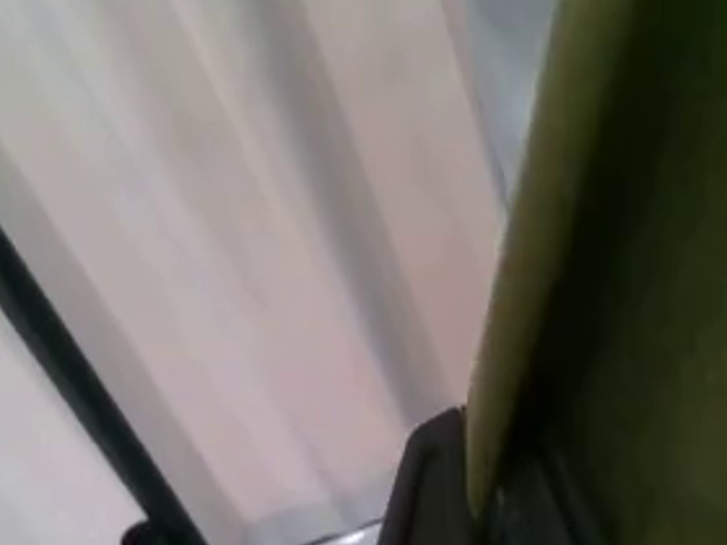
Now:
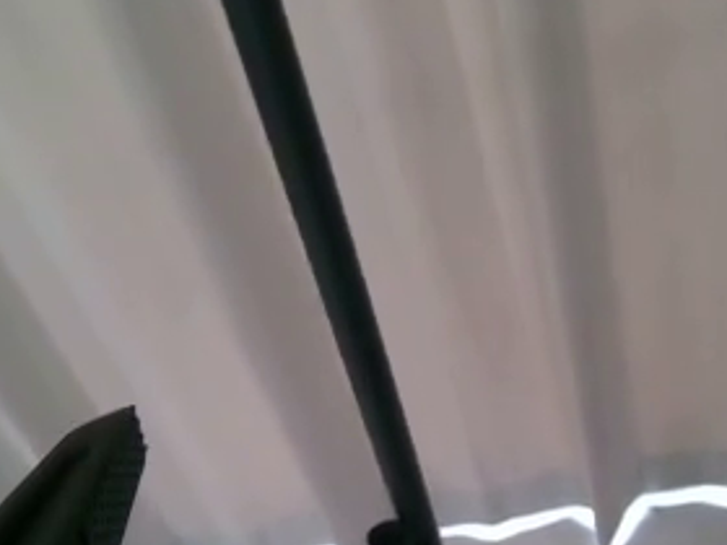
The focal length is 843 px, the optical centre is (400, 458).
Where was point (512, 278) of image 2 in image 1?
[316, 295]
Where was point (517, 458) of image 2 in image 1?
[360, 466]
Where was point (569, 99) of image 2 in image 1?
[329, 119]
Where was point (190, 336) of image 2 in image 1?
[9, 397]
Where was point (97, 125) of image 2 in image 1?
out of view
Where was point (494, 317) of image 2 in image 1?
[307, 335]
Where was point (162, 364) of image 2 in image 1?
out of view
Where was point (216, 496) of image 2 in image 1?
out of view
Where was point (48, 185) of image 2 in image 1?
out of view
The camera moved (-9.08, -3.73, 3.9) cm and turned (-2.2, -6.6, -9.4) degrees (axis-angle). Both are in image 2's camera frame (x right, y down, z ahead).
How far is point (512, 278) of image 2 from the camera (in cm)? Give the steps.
Same point in image 1: (316, 295)
Lens distortion: small
With the camera's turn undone = (316, 295) rotated by (2.2, 6.6, 9.4) degrees = (443, 258)
Parallax in x = 443 - 512 = -69 px
Pixels from centre = 443 - 400 = 43 px
Depth = (focal length * move right - pixels from centre * move ahead) / parallax = (843 * (-9.08) - 43 * 3.9) / (-69) = (-7654.44 - 167.7) / (-69) = -7822.14 / (-69) = 113.4 cm
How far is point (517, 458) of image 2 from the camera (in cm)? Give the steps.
Same point in image 1: (360, 466)
Lens distortion: small
With the camera's turn undone = (360, 466) rotated by (2.2, 6.6, 9.4) degrees = (459, 435)
Parallax in x = 459 - 517 = -58 px
Pixels from centre = 459 - 400 = 59 px
Depth = (focal length * move right - pixels from centre * move ahead) / parallax = (843 * (-9.08) - 59 * 3.9) / (-58) = (-7654.44 - 230.1) / (-58) = -7884.54 / (-58) = 135.9 cm
